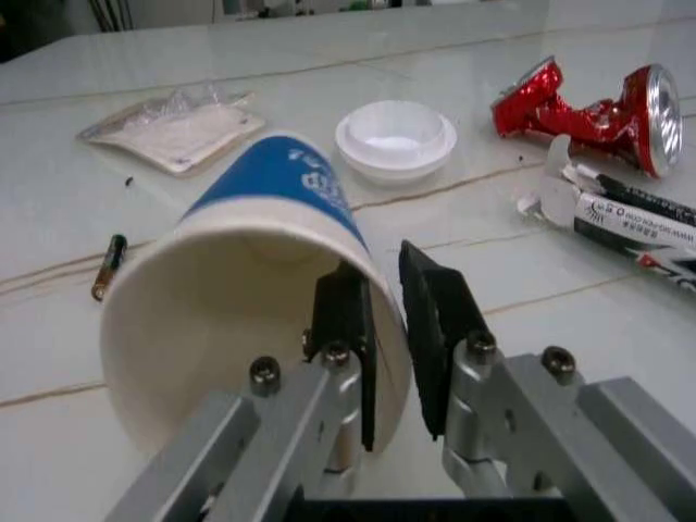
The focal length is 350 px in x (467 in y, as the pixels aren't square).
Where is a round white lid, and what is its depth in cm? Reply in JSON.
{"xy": [395, 136], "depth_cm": 29.1}
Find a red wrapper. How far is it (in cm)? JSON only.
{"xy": [588, 123], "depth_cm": 23.7}
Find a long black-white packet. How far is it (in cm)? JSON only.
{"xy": [642, 218], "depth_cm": 16.7}
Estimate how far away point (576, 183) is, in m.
0.194
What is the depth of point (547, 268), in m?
0.182
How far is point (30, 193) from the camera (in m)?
0.292
